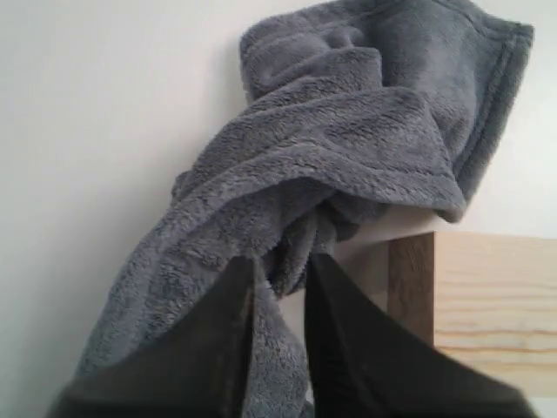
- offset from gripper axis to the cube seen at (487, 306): 10.3 centimetres to the right, then 5.8 centimetres down
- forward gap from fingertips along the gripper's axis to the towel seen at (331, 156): 8.4 centimetres
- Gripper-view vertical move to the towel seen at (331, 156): up
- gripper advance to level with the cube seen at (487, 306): 8.0 centimetres
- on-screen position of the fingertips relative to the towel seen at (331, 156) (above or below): below
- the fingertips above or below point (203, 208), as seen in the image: below
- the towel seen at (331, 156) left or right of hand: right
